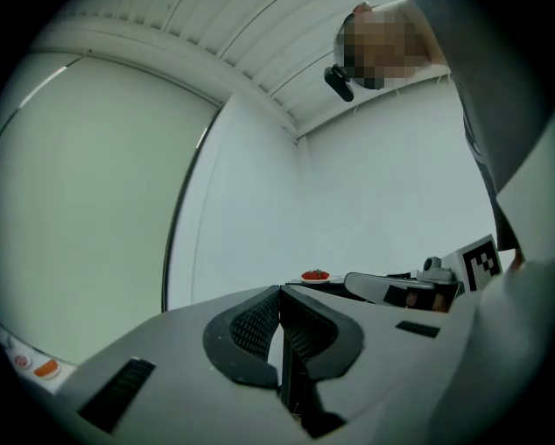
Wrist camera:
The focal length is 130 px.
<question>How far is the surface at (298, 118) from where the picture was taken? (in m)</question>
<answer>1.381</answer>
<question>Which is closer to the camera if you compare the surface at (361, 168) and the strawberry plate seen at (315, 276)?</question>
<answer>strawberry plate seen at (315, 276)</answer>
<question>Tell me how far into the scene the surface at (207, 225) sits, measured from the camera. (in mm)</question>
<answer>616</answer>
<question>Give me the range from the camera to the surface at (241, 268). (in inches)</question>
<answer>27.6</answer>
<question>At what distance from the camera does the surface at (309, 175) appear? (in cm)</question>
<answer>131.6</answer>
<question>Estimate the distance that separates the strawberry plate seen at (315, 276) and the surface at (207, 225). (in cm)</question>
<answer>53.9</answer>
